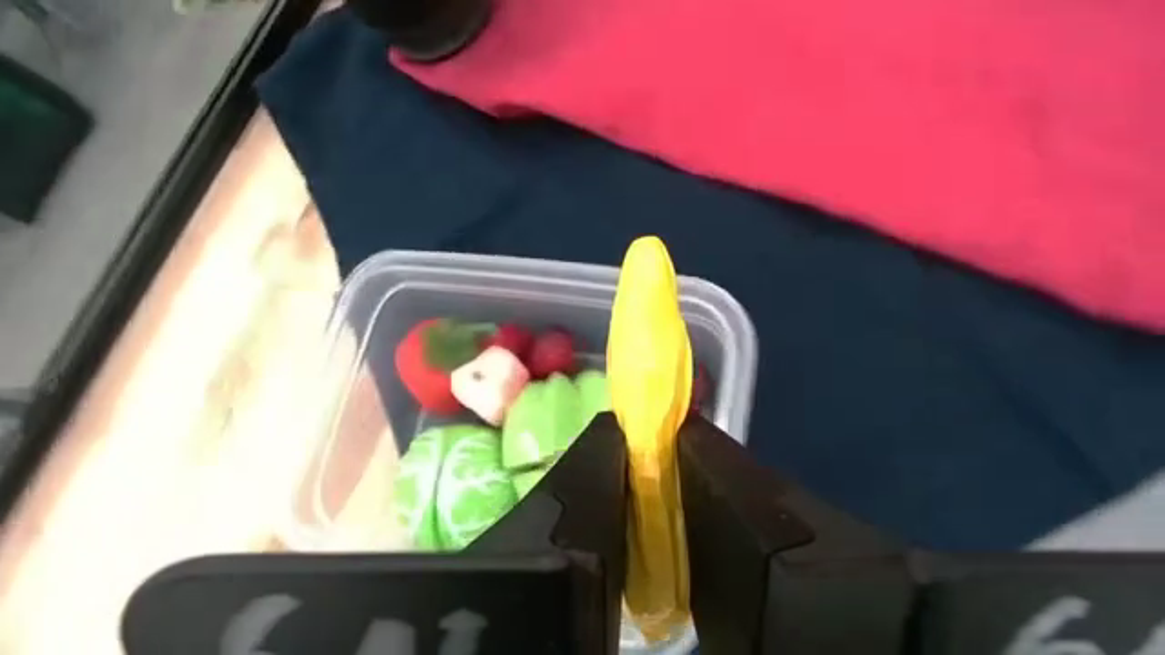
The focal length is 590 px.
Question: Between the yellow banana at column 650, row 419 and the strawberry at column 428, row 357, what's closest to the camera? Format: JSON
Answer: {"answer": "yellow banana"}

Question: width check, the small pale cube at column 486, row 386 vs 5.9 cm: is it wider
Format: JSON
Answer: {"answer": false}

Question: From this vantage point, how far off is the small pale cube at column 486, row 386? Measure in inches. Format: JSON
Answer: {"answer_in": 9.1}

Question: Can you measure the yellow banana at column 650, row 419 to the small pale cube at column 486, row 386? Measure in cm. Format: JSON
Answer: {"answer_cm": 14.4}

